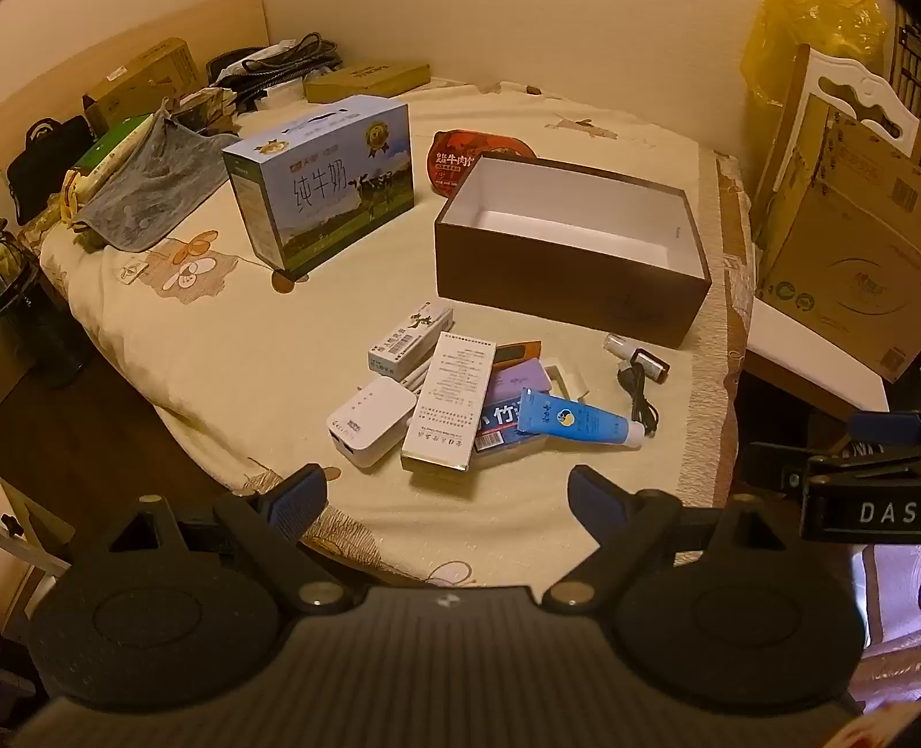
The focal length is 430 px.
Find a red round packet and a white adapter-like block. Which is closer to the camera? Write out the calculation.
Red round packet: pixel (455, 156), depth ~ 70.6 cm
White adapter-like block: pixel (370, 423), depth ~ 40.7 cm
Depths: 40.7 < 70.6
Closer to the camera: white adapter-like block
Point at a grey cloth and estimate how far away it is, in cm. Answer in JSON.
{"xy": [143, 189], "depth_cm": 76.7}
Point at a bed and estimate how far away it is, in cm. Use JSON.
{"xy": [229, 356], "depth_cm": 52.3}
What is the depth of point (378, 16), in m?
1.199
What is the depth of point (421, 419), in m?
0.382
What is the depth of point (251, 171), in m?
0.480
